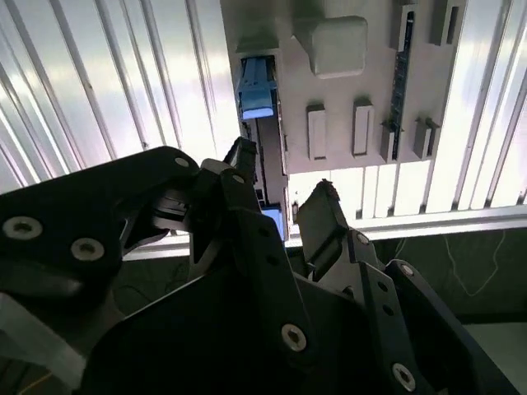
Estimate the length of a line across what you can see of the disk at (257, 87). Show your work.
Physical size ≈ 2.4 cm
Opposite edges: (238, 87), (276, 87)
Size in the image = 276 − 238 = 38 px
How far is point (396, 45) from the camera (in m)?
0.285
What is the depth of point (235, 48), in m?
0.303
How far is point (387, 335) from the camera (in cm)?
7.5
